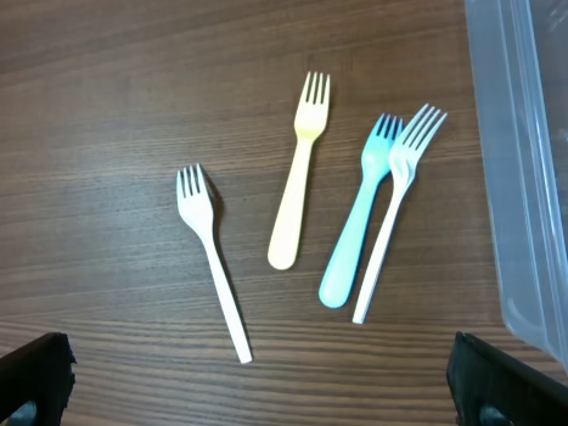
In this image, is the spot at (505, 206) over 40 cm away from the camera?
No.
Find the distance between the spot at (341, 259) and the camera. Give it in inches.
12.1 in.
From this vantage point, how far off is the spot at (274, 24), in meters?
0.347 m.
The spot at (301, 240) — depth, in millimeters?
318 mm.
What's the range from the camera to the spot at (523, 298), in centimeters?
29.2 cm.
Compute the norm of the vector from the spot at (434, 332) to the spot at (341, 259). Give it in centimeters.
8.6 cm.
